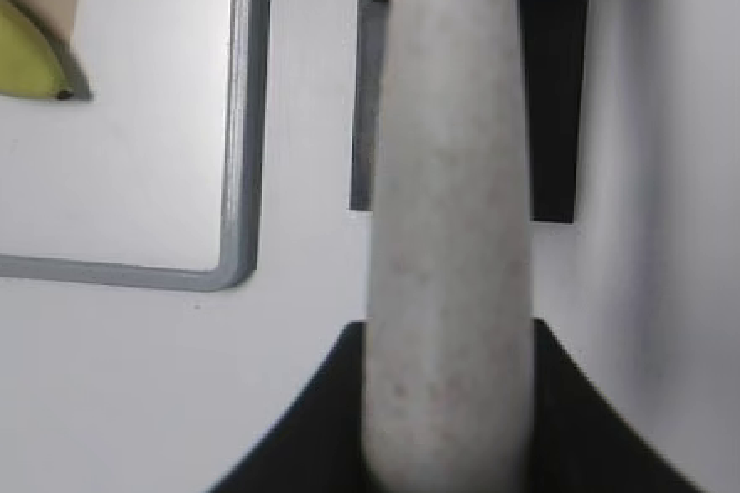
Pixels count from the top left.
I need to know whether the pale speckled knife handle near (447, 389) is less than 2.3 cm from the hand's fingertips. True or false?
False
